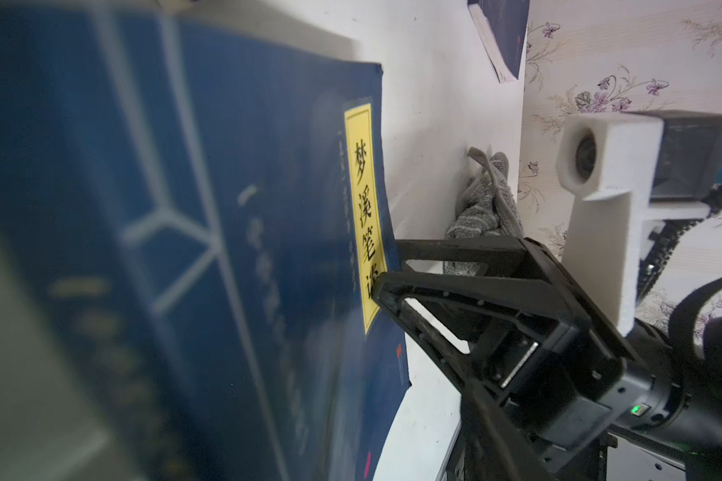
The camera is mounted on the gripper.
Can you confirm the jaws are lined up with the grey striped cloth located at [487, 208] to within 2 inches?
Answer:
no
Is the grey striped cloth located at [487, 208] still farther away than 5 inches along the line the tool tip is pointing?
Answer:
yes
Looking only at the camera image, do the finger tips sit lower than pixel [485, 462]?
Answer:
no
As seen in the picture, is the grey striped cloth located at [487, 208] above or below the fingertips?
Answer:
above
